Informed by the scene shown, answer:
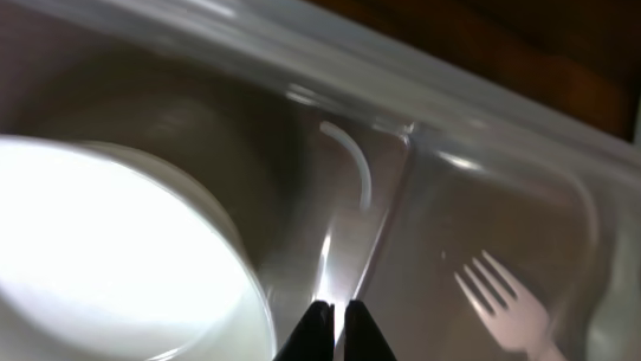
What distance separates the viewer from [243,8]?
5.11 inches

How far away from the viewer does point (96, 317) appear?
147mm

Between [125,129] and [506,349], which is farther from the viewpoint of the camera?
[506,349]

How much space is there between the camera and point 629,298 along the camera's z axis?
18.1cm

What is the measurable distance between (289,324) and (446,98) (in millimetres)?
114

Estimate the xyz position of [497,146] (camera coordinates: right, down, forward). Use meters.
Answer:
(0.072, -0.014, 0.153)

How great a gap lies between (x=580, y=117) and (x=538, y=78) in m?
0.026

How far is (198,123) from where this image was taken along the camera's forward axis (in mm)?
136

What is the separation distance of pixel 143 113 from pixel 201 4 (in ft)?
0.135

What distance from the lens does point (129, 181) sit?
13.3 cm

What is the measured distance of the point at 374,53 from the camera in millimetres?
138

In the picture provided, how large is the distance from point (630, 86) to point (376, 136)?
0.107 m

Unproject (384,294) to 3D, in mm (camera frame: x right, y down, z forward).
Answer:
(29, 50, 167)

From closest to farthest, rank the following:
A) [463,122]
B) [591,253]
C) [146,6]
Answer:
[146,6] < [463,122] < [591,253]

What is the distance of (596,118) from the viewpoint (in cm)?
15.3

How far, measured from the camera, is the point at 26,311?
5.64 inches

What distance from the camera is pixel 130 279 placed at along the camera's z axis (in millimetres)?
143

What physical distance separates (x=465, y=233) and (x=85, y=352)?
0.529 ft

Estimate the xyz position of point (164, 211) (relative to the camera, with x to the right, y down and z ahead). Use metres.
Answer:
(-0.055, 0.011, 0.138)

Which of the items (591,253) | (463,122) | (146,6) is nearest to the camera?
(146,6)

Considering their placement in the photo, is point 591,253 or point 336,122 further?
point 591,253

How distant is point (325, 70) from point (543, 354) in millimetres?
175

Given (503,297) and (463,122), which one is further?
(503,297)
